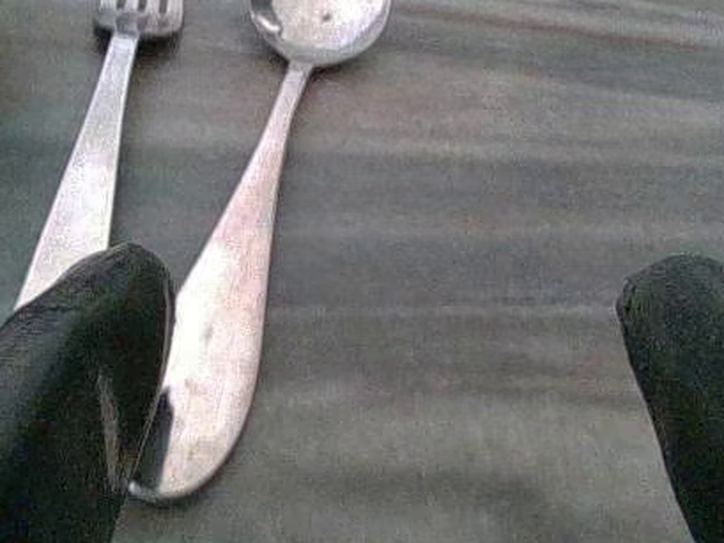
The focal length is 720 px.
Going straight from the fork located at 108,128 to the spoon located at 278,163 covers 4 centimeters.
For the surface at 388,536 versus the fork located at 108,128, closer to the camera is the surface at 388,536.
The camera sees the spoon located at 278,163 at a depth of 15 centimeters.
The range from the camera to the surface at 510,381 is 12 centimeters.
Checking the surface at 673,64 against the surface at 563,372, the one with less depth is the surface at 563,372.
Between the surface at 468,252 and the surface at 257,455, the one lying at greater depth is the surface at 468,252.
